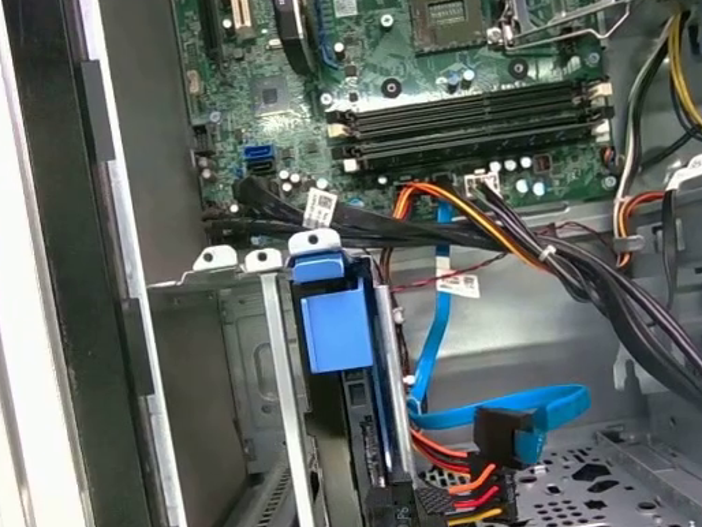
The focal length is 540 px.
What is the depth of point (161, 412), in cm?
17.6
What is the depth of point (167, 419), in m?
0.176
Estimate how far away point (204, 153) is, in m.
0.315
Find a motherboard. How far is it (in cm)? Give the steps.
Location: (347, 83)
Opposite edges: (187, 92), (608, 88)
Size in the image = √((608 − 187)² + (92 − 88)²) = 421 px
True size ≈ 24.0 cm
Distance from the camera = focal length × true size / size in the image = 540 × 24.0 / 421 = 30.8 cm
